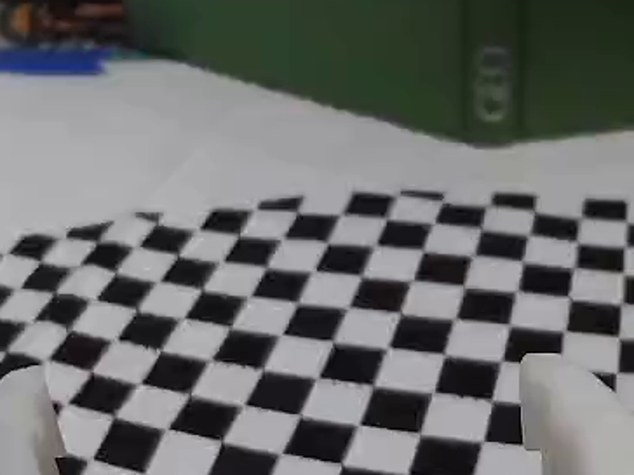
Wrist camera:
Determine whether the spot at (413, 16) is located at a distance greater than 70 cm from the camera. No
